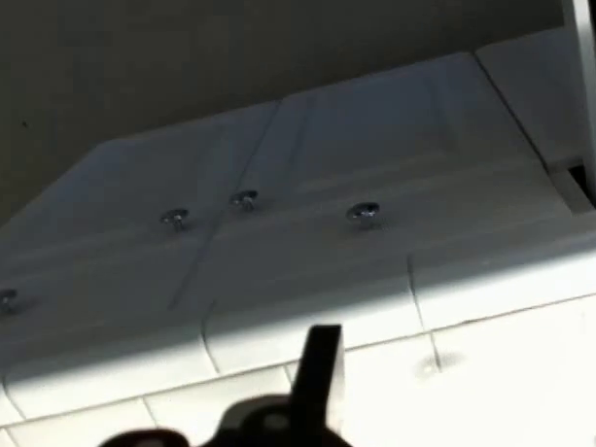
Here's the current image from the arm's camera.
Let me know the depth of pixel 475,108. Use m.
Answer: The depth is 0.959 m.
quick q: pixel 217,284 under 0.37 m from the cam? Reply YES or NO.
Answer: NO.
